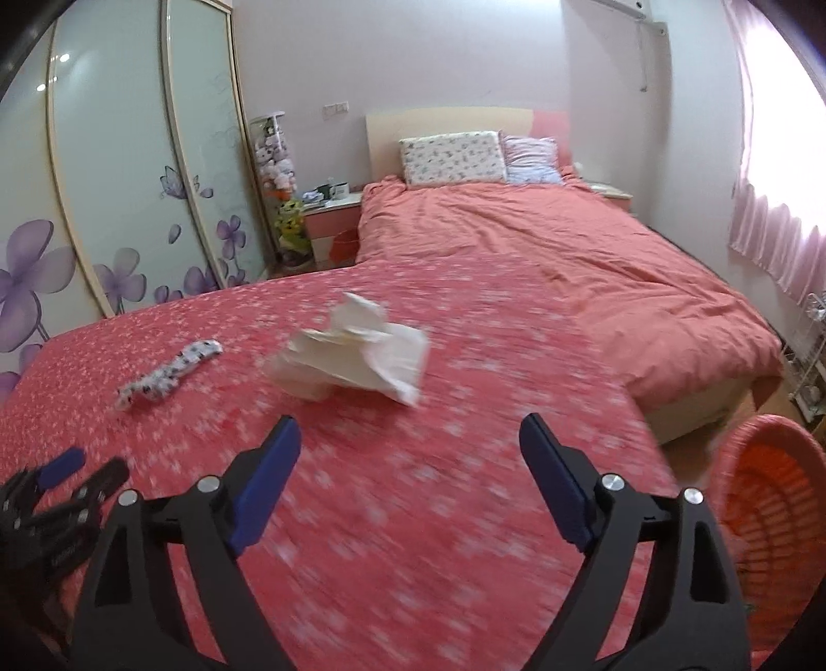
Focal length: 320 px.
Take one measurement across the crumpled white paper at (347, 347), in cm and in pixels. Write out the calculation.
True span ~ 11.4 cm
Opposite edges: (286, 344), (428, 351)
Span in the image = sqrt((428 - 286)**2 + (351 - 344)**2) = 142 px
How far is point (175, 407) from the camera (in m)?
0.24
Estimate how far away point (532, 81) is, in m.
1.65
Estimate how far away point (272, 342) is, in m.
0.31
